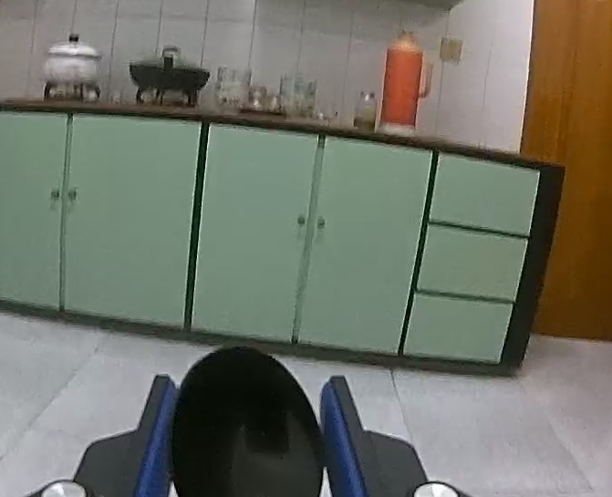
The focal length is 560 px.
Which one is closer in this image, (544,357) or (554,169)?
(554,169)

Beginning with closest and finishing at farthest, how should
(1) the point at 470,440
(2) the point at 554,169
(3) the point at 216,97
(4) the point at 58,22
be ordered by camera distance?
(1) the point at 470,440 < (2) the point at 554,169 < (3) the point at 216,97 < (4) the point at 58,22

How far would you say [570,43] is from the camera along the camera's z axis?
219.6 centimetres

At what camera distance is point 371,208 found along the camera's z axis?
1.789 metres

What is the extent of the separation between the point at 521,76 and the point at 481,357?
47.57 inches

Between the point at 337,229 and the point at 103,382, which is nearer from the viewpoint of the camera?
the point at 103,382

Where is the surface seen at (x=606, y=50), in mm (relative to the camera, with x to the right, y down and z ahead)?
(1401, -902, 2201)

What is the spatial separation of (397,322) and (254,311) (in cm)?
48.3

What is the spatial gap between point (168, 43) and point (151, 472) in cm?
235.1

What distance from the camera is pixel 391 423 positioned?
1548mm

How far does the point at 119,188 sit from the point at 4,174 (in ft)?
1.478

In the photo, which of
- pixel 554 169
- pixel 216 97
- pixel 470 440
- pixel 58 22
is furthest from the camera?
pixel 58 22

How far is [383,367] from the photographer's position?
1.930 meters

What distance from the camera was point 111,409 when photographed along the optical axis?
1389 millimetres

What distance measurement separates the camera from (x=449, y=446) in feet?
4.766

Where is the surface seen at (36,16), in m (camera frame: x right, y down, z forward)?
(-1.183, -1.051, 2.148)

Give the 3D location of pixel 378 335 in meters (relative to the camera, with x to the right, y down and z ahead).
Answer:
(0.251, 0.293, 1.888)

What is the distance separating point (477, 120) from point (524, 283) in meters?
0.785

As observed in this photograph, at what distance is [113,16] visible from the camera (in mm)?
2159

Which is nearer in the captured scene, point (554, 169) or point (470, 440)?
point (470, 440)

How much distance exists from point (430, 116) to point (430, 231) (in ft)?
2.256

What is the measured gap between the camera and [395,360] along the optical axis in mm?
1923

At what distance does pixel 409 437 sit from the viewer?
1.484m
